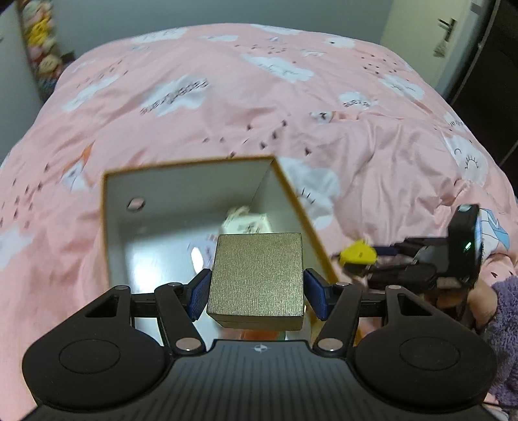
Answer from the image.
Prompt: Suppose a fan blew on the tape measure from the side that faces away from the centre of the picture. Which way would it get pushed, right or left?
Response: Left

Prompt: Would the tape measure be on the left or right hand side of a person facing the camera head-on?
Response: Left

